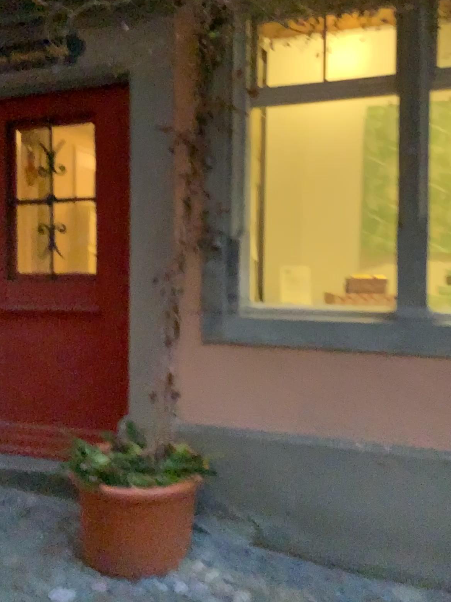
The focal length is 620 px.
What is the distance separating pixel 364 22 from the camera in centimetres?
321

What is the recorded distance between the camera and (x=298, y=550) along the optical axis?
2571 millimetres

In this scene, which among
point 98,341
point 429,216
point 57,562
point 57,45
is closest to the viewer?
point 57,562

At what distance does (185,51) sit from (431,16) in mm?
1018

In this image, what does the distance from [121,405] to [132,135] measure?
1322 mm

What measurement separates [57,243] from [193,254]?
2183 mm

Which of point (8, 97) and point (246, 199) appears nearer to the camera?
point (246, 199)

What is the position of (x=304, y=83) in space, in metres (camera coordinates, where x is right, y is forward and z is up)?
(0.38, 2.93, 1.04)

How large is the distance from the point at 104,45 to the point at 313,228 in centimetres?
141

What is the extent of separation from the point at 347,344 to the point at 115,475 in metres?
1.05

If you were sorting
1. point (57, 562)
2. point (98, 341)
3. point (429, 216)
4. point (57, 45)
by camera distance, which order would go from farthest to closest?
point (98, 341)
point (57, 45)
point (429, 216)
point (57, 562)

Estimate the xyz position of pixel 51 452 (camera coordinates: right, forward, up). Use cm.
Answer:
(-88, 317, -76)

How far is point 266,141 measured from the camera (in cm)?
345

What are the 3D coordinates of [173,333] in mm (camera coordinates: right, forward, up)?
(-229, 2756, -141)

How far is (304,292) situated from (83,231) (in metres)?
1.99

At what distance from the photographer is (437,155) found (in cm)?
303

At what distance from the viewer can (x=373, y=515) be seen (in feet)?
8.16

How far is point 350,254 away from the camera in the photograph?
332 cm

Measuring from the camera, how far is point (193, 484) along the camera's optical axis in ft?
8.21

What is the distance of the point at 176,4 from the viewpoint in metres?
2.52

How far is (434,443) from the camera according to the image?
242cm

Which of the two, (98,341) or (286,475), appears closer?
(286,475)

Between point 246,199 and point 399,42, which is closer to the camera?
point 399,42
